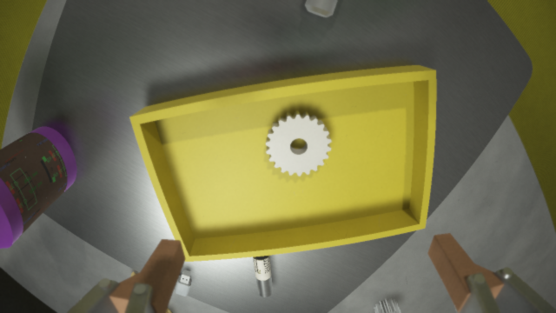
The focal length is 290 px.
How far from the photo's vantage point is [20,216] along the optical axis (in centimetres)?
13.6

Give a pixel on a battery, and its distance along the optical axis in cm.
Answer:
(263, 276), 23.4 cm

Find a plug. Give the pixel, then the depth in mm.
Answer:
[183, 283], 246 mm

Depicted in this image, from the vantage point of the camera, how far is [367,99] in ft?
0.603

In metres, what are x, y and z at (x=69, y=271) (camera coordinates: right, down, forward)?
(-0.250, 0.138, 0.265)

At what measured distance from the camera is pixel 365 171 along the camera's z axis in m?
0.206

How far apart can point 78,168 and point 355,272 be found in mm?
268

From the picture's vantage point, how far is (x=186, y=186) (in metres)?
0.210

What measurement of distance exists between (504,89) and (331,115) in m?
0.151

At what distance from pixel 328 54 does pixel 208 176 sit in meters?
0.120

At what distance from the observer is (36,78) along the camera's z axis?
0.175 meters

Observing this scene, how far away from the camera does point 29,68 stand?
0.171 m

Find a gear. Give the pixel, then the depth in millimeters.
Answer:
[304, 154], 190 millimeters

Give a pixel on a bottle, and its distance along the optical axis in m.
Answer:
(32,179), 0.151 m

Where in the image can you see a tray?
[274, 208]

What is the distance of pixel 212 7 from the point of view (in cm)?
16.2

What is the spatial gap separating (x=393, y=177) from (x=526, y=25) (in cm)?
116.8

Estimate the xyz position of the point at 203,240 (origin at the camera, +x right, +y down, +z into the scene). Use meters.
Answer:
(-0.061, 0.069, 0.227)

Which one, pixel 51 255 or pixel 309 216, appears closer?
pixel 309 216

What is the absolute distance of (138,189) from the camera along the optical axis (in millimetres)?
214

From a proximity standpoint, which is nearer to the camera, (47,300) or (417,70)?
(417,70)

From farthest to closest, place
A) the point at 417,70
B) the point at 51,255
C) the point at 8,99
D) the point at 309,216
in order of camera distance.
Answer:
the point at 8,99 → the point at 51,255 → the point at 309,216 → the point at 417,70
